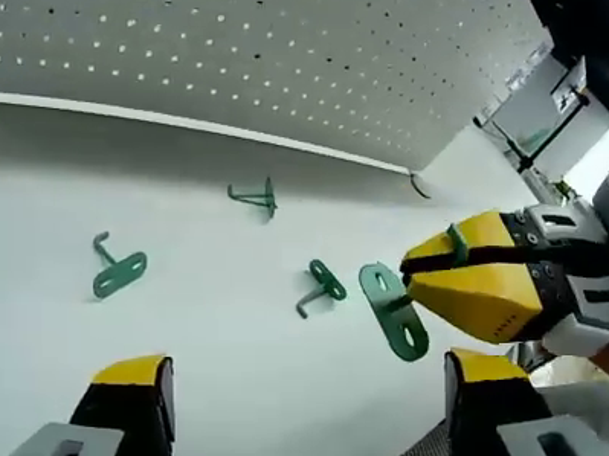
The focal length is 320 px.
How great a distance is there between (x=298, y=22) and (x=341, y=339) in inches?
11.59

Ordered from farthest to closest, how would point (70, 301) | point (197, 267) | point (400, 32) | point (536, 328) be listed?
point (400, 32)
point (197, 267)
point (70, 301)
point (536, 328)

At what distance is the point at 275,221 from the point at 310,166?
121mm

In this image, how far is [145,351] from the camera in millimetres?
179

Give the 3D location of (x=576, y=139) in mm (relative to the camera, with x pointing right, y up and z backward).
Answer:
(4167, 1268, -3501)

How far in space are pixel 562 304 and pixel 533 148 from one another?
220.0cm

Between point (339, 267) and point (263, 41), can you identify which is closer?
point (263, 41)

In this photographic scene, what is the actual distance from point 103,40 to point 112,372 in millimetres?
266

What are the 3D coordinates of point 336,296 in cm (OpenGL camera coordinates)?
(2.9, -6.2, -28.6)

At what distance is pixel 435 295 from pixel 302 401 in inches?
6.45

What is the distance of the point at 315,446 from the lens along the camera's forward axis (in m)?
0.196

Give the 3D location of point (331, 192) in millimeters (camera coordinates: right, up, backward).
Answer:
(34, 43, -396)

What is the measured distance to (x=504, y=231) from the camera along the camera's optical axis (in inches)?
4.45

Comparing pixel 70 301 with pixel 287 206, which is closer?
pixel 70 301

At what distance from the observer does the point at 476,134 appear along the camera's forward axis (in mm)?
1477

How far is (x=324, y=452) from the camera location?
0.644 ft

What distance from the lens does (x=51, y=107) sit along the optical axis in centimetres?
23.1

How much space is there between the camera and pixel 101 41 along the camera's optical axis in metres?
0.206

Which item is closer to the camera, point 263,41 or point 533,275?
point 533,275

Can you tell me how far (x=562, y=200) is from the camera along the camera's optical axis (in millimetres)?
2754

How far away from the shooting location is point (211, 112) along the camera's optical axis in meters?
0.321

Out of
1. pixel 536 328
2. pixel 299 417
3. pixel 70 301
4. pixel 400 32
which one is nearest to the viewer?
pixel 536 328

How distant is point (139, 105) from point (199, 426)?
11.35 inches
